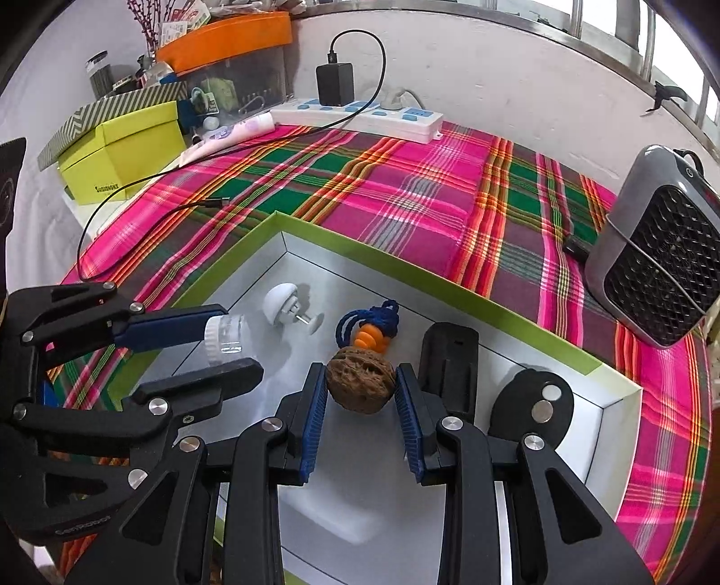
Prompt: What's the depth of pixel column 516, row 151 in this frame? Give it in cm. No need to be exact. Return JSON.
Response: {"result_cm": 30}

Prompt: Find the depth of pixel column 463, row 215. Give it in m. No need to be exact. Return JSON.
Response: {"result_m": 0.21}

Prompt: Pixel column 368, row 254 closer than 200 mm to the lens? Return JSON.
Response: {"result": true}

